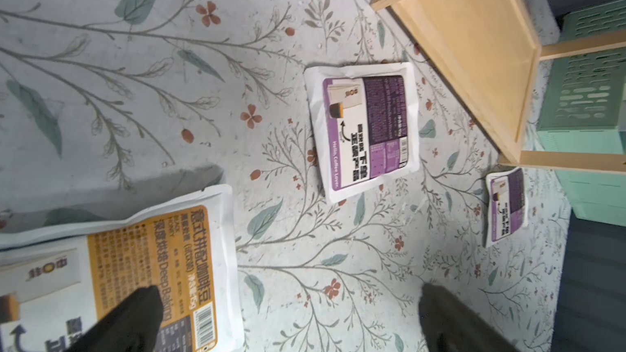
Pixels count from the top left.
How much more forward travel do the fingers need to be level with the orange-labelled pouch at x=149, y=239?
Approx. 41 mm.
Operator question: is the orange-labelled pouch at x=149, y=239 on the right of the gripper? (Y/N)
N.
Estimate the distance between the fingertips and the purple-labelled pouch at x=370, y=130.
Approx. 159 mm.
